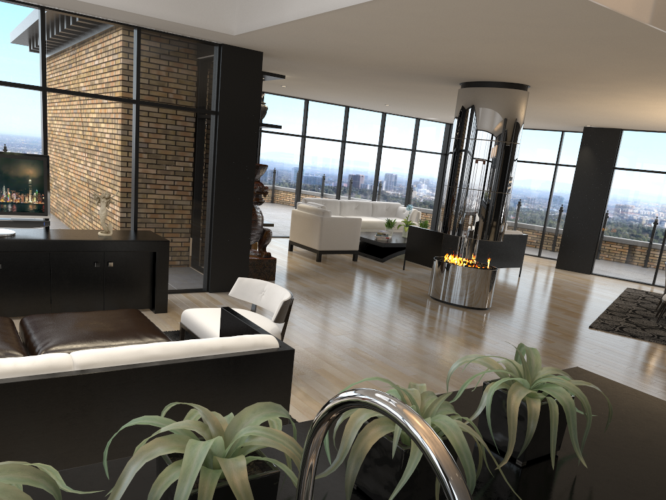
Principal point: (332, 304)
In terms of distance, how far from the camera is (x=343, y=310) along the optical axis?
665cm

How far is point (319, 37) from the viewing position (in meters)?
5.26

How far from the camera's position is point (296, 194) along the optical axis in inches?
462

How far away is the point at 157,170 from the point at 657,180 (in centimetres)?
889

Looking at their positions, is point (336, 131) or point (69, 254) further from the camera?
point (336, 131)

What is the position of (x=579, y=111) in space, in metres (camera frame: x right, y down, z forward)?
(3.72, -2.92, 8.68)

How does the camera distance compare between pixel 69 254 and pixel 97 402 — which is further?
pixel 69 254

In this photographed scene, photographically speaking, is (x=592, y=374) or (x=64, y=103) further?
(x=64, y=103)

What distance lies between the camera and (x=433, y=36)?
4.74m

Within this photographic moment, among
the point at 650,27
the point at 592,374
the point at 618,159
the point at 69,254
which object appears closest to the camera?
the point at 592,374

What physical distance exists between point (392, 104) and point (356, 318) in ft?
18.9

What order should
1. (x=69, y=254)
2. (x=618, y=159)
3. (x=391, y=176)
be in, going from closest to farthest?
1. (x=69, y=254)
2. (x=618, y=159)
3. (x=391, y=176)

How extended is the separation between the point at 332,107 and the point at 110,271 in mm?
7510

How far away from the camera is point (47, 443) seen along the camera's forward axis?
2314mm

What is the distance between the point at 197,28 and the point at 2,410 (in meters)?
4.44

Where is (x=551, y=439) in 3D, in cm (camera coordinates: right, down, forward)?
(46, 28, 121)

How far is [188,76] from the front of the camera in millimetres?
6094

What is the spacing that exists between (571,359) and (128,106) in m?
5.14

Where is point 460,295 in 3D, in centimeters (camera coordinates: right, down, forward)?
(163, -13, 734)

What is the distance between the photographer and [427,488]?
107 cm

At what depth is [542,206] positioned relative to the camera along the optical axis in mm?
12721

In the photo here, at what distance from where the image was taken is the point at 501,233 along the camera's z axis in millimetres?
7125

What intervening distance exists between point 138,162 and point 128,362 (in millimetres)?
4091
